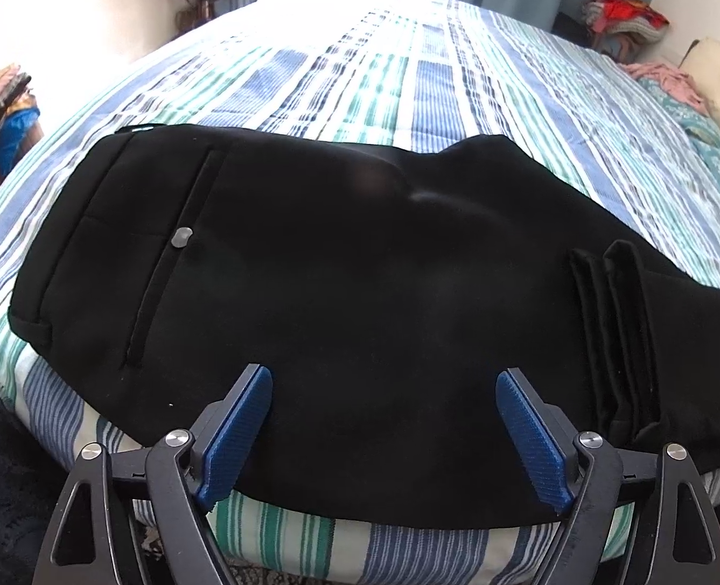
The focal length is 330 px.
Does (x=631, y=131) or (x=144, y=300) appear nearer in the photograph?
(x=144, y=300)

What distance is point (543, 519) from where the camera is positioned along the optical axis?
10.7cm

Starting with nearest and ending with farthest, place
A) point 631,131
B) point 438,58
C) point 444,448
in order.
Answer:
1. point 444,448
2. point 438,58
3. point 631,131

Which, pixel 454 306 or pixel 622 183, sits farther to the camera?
pixel 622 183

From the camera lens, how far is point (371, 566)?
10.5 cm

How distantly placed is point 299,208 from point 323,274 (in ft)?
0.13

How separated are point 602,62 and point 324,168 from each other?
66.05 inches

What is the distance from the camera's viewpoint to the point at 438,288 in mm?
161

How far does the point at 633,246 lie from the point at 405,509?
0.652 ft

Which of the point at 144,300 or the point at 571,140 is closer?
the point at 144,300

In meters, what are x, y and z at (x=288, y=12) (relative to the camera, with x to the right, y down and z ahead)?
(-0.182, -0.651, 0.559)

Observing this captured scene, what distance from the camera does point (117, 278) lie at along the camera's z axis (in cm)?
13.1

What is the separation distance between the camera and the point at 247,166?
164mm

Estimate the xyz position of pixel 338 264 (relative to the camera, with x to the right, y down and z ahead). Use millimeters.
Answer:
(-10, -14, 163)

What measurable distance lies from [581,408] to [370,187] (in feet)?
0.55

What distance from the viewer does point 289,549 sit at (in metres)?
0.10

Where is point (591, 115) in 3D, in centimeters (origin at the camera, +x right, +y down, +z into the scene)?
(43.8, -33.8, 45.4)

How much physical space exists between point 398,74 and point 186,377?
42.1 cm

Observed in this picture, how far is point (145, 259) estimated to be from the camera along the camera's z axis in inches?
5.35

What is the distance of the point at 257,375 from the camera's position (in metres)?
0.11

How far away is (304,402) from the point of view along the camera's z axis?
0.13 metres

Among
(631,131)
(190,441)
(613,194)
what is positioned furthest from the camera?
(631,131)
